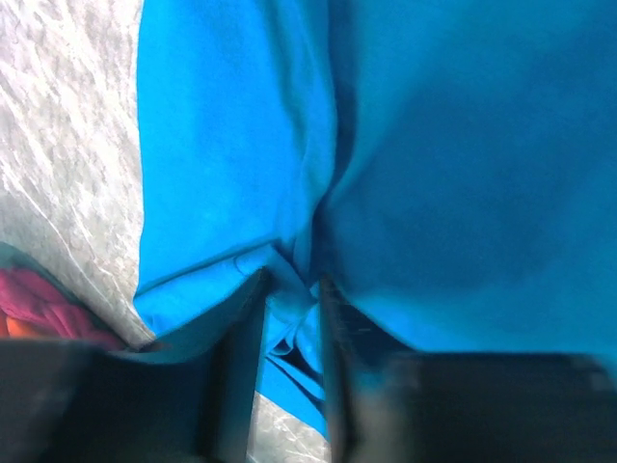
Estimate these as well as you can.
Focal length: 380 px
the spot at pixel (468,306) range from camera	13 centimetres
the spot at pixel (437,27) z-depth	9 centimetres
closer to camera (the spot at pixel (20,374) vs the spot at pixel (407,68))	the spot at pixel (20,374)
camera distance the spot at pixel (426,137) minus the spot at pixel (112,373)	7 centimetres
